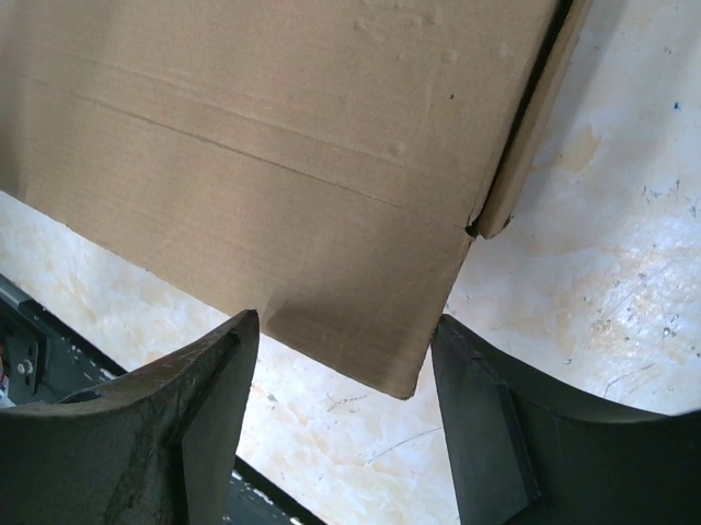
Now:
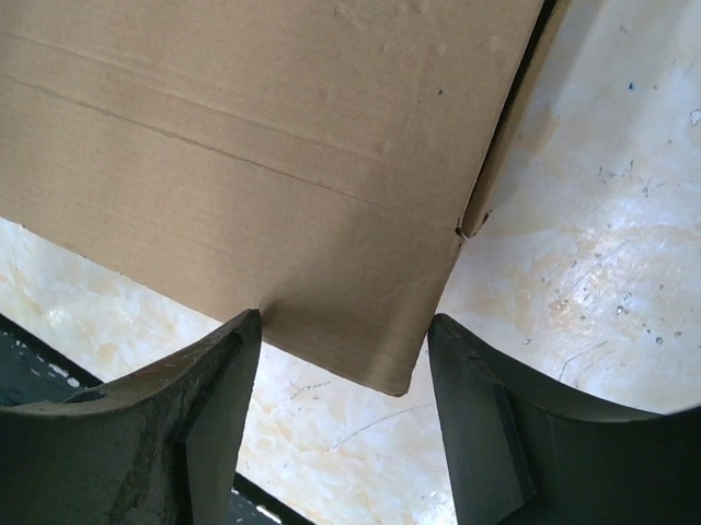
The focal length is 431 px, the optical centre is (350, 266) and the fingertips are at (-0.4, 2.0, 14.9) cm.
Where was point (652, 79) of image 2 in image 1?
[697, 99]
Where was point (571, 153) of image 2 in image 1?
[613, 172]
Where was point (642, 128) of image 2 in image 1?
[688, 147]
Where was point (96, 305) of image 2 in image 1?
[146, 314]
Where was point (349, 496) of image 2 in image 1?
[383, 512]
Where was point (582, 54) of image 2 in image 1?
[623, 75]
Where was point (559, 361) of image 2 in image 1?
[601, 383]
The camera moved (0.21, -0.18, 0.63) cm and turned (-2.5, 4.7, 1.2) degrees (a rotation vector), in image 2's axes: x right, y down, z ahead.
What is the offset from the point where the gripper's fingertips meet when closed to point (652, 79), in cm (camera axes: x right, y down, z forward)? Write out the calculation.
Same point in image 1: (697, 99)
Lens distortion: small
Corrected for the turn = (697, 99) rotated by (2.5, -4.7, -1.2) degrees = (644, 81)
Shift in x = 644 - 652 = -8 px, too small to triangulate
Depth by eye ≈ 16.6 cm
Right of the camera ≈ 11.8 cm
Down from the camera ≈ -7.3 cm
Offset = (right, down, depth) - fingertips = (11.8, -7.3, 16.6) - (-0.4, 2.0, 14.9) = (12.2, -9.3, 1.7) cm
Between the fingers? no
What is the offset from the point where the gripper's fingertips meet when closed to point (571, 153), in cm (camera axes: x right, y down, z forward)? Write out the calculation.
Same point in image 1: (613, 172)
Lens distortion: small
Corrected for the turn = (613, 172) rotated by (2.5, -4.7, -1.2) degrees = (567, 152)
Shift in x = 567 - 571 = -4 px, too small to triangulate
Depth by eye ≈ 18.2 cm
Right of the camera = (x - centre x) × depth / focal length = (571 - 350) × 18.2 / 431 = 9.3 cm
Down from the camera = (y - centre y) × depth / focal length = (153 - 266) × 18.2 / 431 = -4.8 cm
Offset = (right, down, depth) - fingertips = (9.3, -4.8, 18.2) - (-0.4, 2.0, 14.9) = (9.7, -6.8, 3.3) cm
Between the fingers? no
